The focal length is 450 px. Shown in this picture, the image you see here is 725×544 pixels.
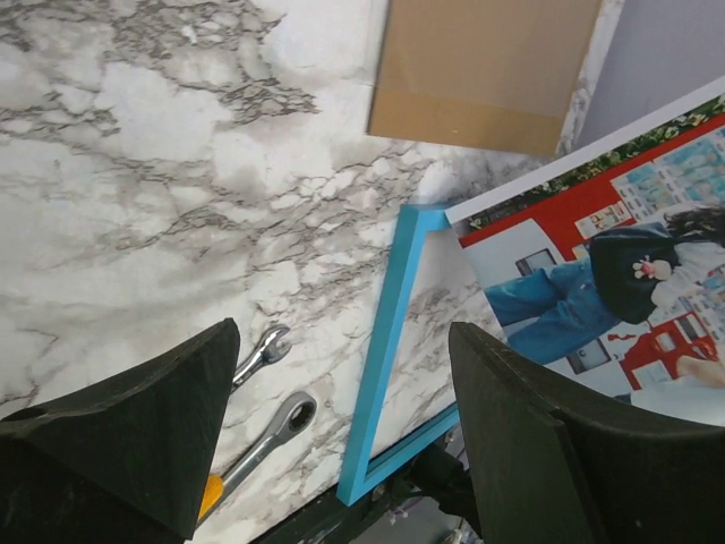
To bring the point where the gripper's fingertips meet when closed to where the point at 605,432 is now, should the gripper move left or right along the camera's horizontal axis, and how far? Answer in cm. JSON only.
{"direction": "right", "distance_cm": 3.8}

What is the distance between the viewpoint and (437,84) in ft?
1.188

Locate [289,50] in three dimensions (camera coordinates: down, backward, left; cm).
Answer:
(-12.9, -25.0, 4.3)

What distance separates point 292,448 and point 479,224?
26.2cm

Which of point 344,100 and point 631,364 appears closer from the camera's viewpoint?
point 344,100

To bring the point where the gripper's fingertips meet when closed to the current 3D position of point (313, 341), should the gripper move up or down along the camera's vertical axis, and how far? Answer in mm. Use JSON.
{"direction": "down", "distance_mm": 34}

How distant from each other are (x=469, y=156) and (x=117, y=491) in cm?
43.4

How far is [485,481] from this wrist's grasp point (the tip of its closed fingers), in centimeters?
6.2

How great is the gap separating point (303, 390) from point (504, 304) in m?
0.191

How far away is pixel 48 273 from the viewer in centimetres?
19.9

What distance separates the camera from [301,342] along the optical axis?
0.355m

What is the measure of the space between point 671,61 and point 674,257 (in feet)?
1.498

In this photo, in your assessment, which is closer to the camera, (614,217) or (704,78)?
(614,217)

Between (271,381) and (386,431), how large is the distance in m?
0.246

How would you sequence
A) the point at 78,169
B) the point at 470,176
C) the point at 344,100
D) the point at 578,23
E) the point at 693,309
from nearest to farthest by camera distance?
the point at 78,169
the point at 344,100
the point at 693,309
the point at 470,176
the point at 578,23

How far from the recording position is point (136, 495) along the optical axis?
0.081m

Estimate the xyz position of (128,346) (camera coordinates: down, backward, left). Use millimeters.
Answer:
(38, -242, 130)

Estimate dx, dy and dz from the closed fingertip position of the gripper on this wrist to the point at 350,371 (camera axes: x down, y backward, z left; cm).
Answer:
(7.1, -27.7, 0.8)

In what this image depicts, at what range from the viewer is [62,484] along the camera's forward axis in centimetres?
6.1

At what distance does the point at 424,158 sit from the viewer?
39.0 centimetres

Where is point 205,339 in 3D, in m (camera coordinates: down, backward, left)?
(0.017, -0.120, 0.043)

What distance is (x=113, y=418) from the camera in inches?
2.92

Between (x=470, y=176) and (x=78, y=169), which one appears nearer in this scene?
(x=78, y=169)

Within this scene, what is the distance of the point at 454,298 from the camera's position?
550 mm

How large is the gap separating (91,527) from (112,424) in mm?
16

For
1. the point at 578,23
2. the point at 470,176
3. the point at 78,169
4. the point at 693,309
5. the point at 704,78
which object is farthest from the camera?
the point at 704,78

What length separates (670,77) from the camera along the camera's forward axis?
0.626 metres
